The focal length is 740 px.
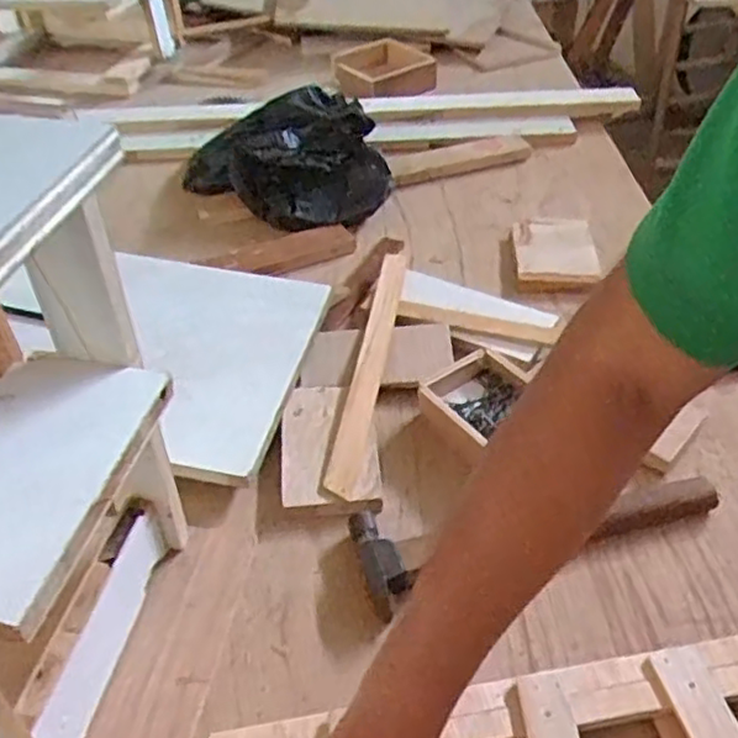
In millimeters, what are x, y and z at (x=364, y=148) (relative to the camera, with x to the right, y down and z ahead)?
(-6, -309, 1042)

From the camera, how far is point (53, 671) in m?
0.469

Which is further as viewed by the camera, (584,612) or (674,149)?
(674,149)

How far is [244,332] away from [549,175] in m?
0.557

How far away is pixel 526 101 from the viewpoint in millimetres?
1218

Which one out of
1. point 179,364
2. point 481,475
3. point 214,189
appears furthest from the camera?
point 214,189

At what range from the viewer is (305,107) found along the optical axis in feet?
3.376

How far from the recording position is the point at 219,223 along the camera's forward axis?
1.017 meters

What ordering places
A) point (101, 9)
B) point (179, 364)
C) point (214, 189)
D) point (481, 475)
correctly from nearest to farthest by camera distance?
point (481, 475), point (179, 364), point (214, 189), point (101, 9)

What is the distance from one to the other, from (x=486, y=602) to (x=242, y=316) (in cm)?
45.9

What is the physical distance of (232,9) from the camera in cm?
170.7

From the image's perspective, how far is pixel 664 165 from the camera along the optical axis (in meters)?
2.614

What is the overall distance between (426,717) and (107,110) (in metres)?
1.180

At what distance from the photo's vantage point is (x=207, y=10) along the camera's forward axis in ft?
5.551

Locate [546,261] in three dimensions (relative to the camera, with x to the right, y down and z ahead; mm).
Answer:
(211, -129, 887)

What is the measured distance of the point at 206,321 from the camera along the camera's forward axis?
78.5 cm

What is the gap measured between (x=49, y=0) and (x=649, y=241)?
1490 millimetres

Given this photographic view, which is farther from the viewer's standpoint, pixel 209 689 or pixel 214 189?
pixel 214 189

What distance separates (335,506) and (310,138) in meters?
0.579

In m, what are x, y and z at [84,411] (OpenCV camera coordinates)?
(-0.169, 0.025, 0.442)

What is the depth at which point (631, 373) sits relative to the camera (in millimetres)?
398

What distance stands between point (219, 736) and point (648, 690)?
292 mm

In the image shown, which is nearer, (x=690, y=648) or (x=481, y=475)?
(x=481, y=475)
